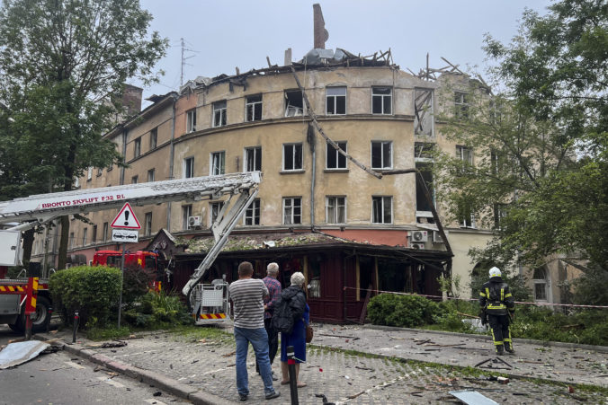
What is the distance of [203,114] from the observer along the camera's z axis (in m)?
28.5

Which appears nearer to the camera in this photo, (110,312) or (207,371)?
(207,371)

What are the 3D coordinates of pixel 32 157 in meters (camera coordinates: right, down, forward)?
(-12.12, -2.01, 20.73)

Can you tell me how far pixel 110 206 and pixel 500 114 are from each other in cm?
1735

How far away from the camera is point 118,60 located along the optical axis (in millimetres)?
22859

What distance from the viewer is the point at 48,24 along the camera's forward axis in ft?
69.8

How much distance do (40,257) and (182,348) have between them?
139 feet

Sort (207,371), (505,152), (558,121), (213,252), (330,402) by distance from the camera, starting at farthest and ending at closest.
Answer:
(505,152) → (558,121) → (213,252) → (207,371) → (330,402)

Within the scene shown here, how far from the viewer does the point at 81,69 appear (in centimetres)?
2242

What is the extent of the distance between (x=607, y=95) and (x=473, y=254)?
9287mm

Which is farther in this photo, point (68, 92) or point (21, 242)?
point (68, 92)

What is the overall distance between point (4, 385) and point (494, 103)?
2195 centimetres

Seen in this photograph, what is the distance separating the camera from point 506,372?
7.86m

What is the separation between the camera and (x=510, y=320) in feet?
33.5

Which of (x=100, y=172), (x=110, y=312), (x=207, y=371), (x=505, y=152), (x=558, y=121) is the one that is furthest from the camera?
(x=100, y=172)

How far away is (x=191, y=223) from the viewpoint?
26438 mm

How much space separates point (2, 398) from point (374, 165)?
20738 mm

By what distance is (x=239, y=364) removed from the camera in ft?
20.5

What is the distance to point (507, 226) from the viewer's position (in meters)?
19.9

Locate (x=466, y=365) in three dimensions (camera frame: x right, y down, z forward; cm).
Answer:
(294, 296, 839)

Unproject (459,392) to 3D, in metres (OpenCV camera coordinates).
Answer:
(2.06, 2.53, 6.15)

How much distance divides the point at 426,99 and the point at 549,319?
15944 millimetres
